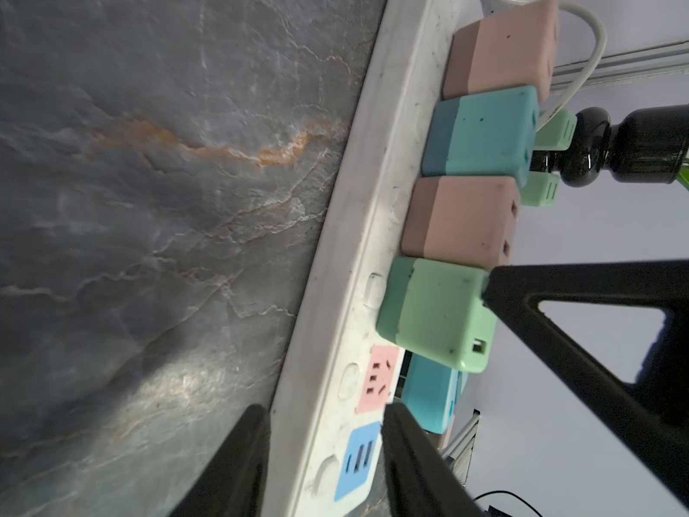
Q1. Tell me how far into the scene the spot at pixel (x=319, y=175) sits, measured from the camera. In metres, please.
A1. 0.142 metres.

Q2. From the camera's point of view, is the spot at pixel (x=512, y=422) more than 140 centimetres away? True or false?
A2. False.

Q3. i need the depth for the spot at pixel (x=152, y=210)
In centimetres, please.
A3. 8.5 centimetres.

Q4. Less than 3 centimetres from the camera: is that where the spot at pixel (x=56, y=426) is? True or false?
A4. False.

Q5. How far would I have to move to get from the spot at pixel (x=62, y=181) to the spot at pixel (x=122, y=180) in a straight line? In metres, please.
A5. 0.013 metres.

